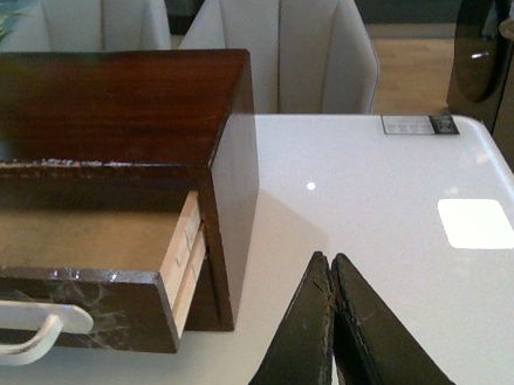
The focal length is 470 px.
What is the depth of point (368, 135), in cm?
85.3
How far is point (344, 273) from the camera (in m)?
0.090
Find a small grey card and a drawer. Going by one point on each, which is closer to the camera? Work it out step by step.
Small grey card: at (395, 123), depth: about 88.0 cm
Drawer: at (110, 246), depth: about 41.8 cm
Depths: 41.8 < 88.0
Closer to the camera: drawer
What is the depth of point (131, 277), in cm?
29.4
